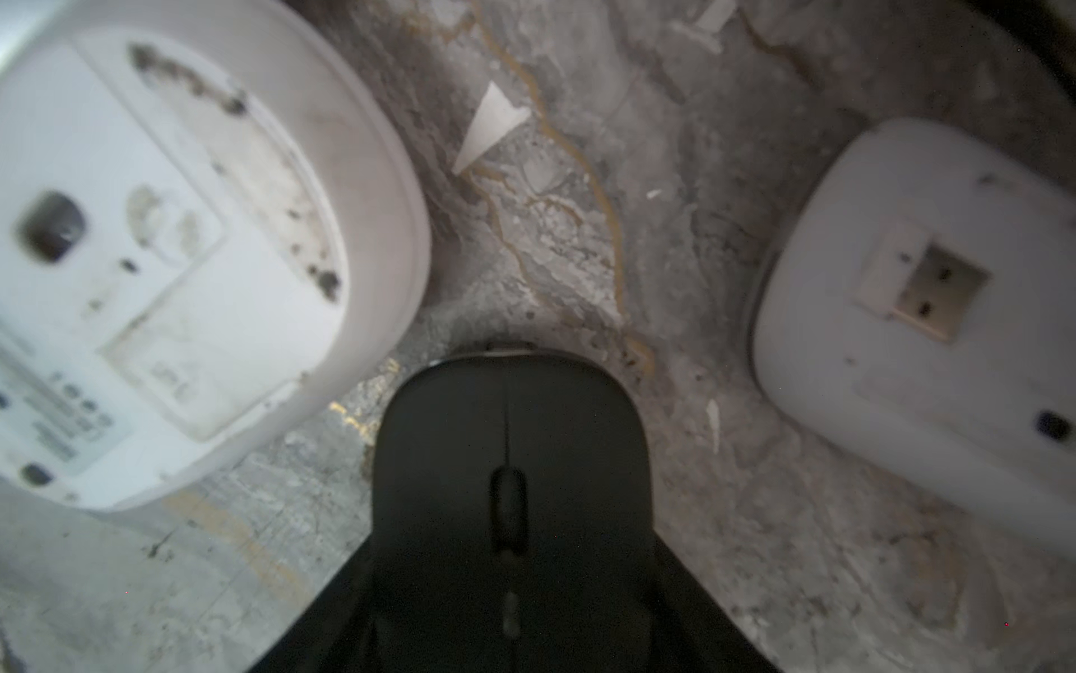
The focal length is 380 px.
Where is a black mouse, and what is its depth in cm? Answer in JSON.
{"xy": [513, 536], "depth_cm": 7.0}
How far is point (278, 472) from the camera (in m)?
0.10
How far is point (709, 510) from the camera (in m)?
0.10
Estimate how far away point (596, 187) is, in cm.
8.3
